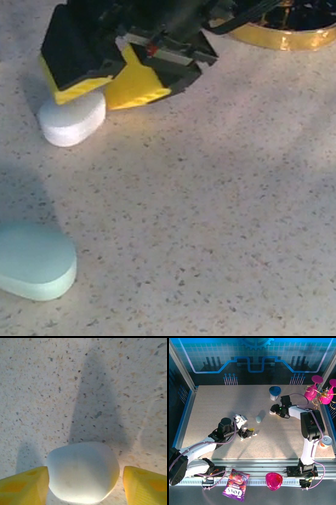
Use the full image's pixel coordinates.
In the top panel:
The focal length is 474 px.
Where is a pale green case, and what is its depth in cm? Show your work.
Pixel: (28, 260)
Opposite edges: (22, 296), (32, 223)
Apparent size = √((32 - 22)² + (296 - 223)²) = 74 px
Real size ≈ 4.4 cm
Distance = focal length × real size / apparent size = 474 × 4.4 / 74 = 28.2 cm
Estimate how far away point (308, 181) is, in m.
0.360
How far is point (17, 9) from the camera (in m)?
0.540
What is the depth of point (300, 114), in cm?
41.7
